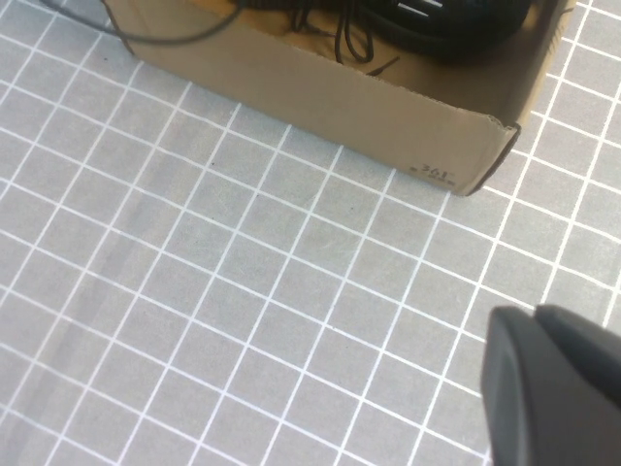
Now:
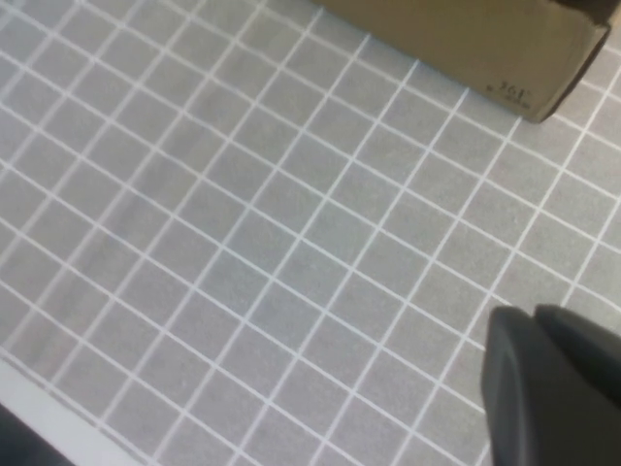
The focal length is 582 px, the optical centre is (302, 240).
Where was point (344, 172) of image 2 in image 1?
[283, 270]
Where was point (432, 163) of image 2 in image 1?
[369, 249]
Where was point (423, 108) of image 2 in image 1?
[353, 193]
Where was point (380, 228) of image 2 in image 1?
[327, 324]
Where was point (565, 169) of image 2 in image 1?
[498, 240]
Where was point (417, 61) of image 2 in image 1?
[341, 147]
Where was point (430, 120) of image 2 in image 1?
[361, 205]
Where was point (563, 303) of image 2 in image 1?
hidden
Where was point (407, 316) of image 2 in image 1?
[364, 415]
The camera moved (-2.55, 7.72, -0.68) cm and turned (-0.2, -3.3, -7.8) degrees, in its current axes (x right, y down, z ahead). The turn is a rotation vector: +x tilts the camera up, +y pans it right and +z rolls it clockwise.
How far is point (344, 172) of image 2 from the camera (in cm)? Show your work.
Match in image 1: (283, 270)
Lens distortion: small
Corrected for the turn = (283, 270) rotated by (0.2, 3.3, 7.8) degrees = (313, 267)
Parallax in y = 267 - 172 = 95 px
Pixels from centre = 267 - 240 = 27 px
Depth = (focal length × move down - pixels from centre × move ahead) / parallax = (582 × 7.72 - 27 × (-0.68)) / 95 = (4493.04 - (-18.36)) / 95 = 4511.4 / 95 = 47.5 cm
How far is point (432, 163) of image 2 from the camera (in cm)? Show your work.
Match in image 1: (369, 249)
Lens distortion: small
Corrected for the turn = (369, 249) rotated by (0.2, 3.3, 7.8) degrees = (401, 258)
Parallax in y = 258 - 163 = 95 px
Pixels from centre = 258 - 240 = 18 px
Depth = (focal length × move down - pixels from centre × move ahead) / parallax = (582 × 7.72 - 18 × (-0.68)) / 95 = (4493.04 - (-12.24)) / 95 = 4505.28 / 95 = 47.4 cm
